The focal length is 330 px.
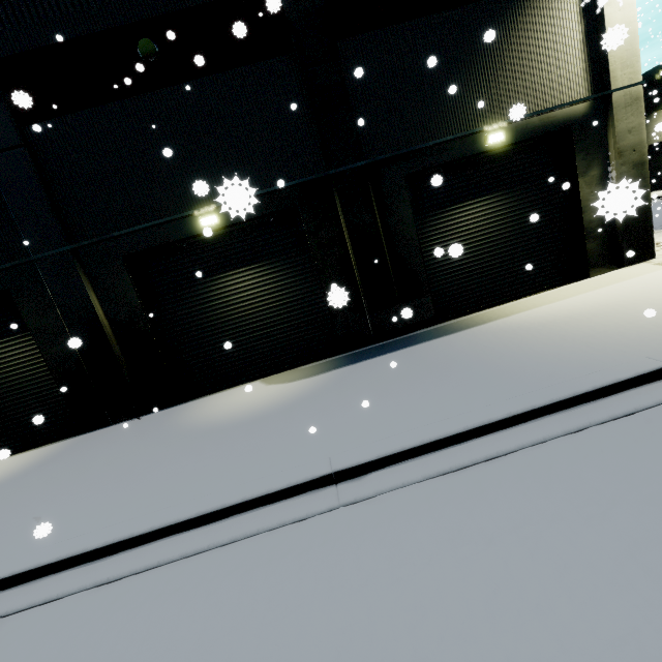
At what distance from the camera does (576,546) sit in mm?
2941

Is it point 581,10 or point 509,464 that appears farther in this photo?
point 581,10

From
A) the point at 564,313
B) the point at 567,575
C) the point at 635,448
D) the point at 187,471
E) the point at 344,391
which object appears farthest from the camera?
the point at 564,313

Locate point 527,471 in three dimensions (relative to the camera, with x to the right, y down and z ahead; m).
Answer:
(2.33, 1.66, 3.93)

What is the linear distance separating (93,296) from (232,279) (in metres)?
3.63

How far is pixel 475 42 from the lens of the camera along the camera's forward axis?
8.70m

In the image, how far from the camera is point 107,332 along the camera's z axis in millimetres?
9047

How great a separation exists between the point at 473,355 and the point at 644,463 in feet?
11.6

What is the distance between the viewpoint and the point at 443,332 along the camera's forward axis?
902 cm

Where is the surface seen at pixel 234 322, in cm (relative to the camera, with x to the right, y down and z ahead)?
(-287, -26, 984)

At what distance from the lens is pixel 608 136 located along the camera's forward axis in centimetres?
942

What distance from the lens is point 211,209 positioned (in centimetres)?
878

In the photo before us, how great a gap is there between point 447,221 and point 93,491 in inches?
418

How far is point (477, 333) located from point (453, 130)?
221 inches

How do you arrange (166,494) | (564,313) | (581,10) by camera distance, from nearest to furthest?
(166,494)
(564,313)
(581,10)

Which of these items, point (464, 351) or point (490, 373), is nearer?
point (490, 373)

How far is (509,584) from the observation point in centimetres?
281

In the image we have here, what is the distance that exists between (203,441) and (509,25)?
12724 mm

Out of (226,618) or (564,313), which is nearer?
(226,618)

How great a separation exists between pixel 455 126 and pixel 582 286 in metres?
5.75

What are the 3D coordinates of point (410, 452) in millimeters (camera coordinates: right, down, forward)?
(1097, 1685, 4590)

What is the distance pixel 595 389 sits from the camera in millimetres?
4672

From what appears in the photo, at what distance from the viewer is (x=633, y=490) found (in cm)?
330
